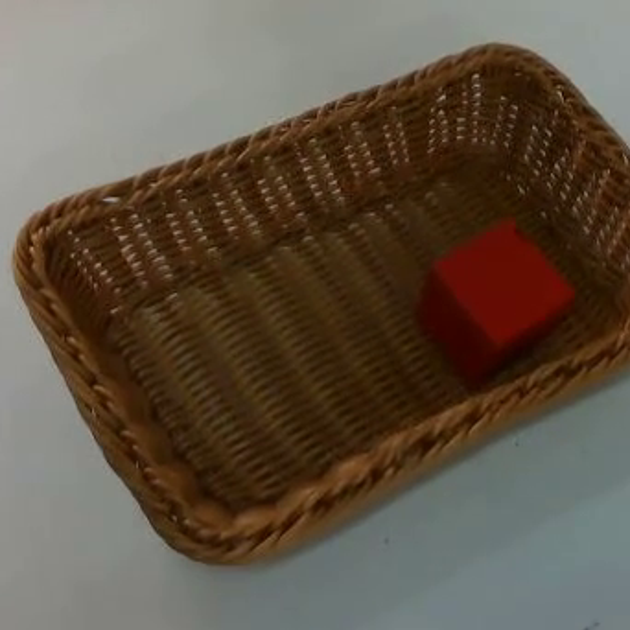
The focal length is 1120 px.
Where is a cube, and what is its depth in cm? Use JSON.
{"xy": [494, 299], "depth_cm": 50.9}
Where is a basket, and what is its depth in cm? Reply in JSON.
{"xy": [87, 332], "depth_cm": 49.7}
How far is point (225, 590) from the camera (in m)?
0.498
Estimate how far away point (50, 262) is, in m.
0.498
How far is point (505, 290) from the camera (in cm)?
51.2
